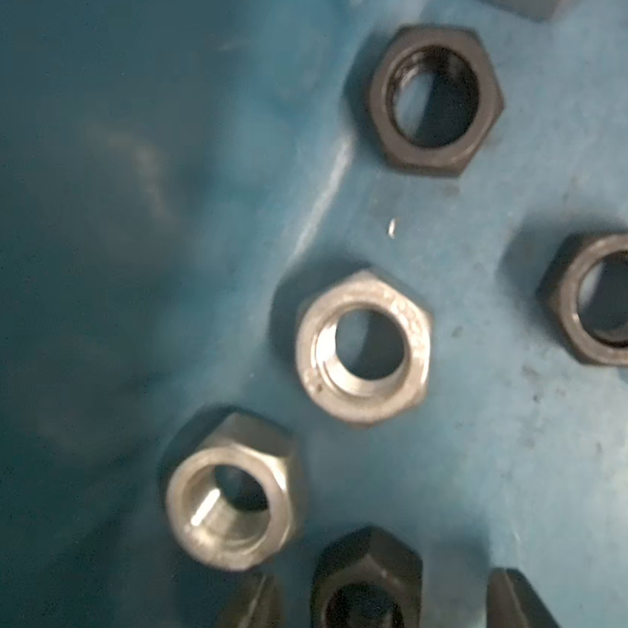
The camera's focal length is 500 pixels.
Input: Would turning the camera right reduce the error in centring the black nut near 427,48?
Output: Yes.
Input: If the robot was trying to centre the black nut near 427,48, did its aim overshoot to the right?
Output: No.
